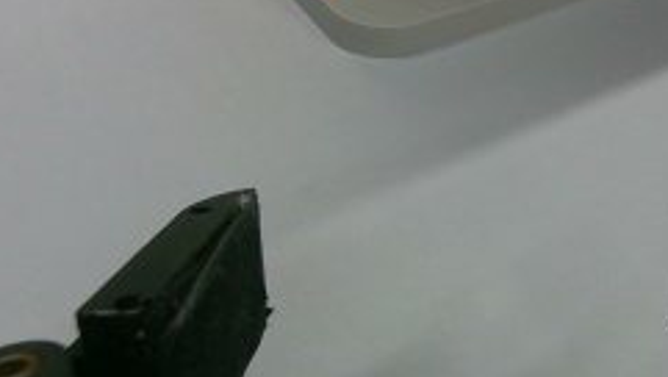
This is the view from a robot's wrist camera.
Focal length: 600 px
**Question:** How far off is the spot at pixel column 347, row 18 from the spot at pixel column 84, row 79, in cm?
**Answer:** Roughly 8.6 cm.

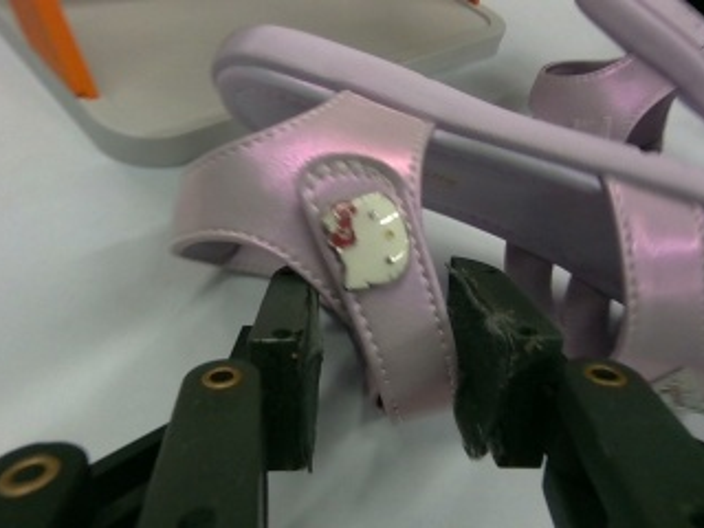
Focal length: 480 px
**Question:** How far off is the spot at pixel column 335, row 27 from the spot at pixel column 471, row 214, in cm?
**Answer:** Roughly 16.6 cm.

